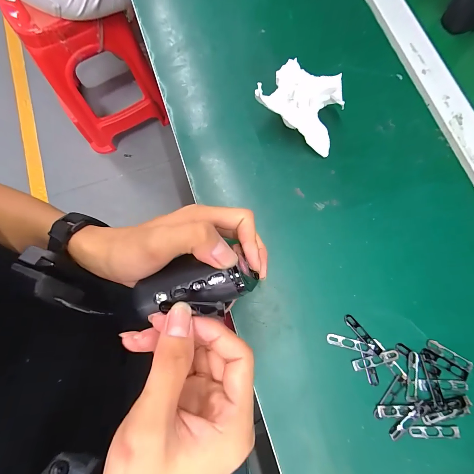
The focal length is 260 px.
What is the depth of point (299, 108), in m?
0.262
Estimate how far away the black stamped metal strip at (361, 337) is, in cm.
25.1
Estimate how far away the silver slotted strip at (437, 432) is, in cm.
23.3
